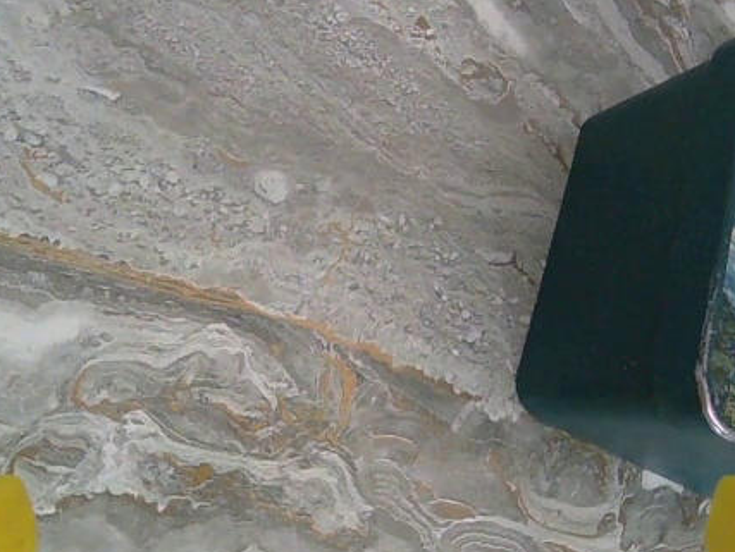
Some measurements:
- the point at (95,233)-the point at (372,79) closer to camera: The point at (95,233).
- the point at (269,305) distance from the point at (372,79): 84 millimeters.
- the point at (269,305) camera range: 196 millimeters.
- 3D dist the point at (395,485) to the point at (644,344): 83 millimeters.
- farther item, the point at (395,485) vs the point at (55,410): The point at (395,485).
- the point at (644,344) depth: 187 millimeters.
- distance camera to the point at (386,286): 215 millimeters.
